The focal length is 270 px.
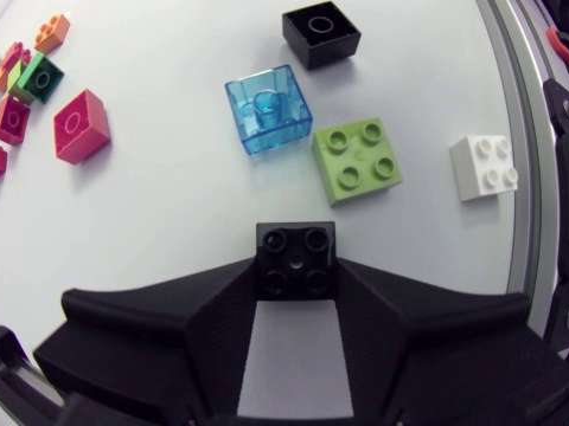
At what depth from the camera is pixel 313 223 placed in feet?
0.353

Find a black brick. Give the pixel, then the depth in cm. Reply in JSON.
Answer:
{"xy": [296, 253], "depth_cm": 10.4}

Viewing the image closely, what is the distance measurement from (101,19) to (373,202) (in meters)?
0.266

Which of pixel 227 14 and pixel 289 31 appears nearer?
pixel 289 31

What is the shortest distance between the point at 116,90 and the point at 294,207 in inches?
5.44

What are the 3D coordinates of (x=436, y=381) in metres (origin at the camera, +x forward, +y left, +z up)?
(0.034, -0.025, -0.029)

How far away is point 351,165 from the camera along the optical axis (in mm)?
106

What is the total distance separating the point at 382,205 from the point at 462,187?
0.158 ft

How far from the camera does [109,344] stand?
0.039 metres

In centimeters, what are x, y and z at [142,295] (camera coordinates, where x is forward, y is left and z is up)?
(5.3, 3.2, -1.9)

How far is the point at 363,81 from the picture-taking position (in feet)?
0.436

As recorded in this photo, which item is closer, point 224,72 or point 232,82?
point 232,82

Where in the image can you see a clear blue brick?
(269, 109)

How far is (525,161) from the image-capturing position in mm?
113

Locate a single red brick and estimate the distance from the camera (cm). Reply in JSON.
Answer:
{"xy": [83, 124], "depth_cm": 11.7}

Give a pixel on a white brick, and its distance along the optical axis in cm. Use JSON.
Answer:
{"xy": [485, 166], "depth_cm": 10.6}

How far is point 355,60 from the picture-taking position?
13.5 centimetres

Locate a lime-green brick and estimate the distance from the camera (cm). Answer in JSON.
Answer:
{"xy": [357, 160], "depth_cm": 10.9}

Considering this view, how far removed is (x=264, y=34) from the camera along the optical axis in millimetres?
138

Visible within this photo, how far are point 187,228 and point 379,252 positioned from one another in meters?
0.094

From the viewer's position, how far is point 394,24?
0.452 ft
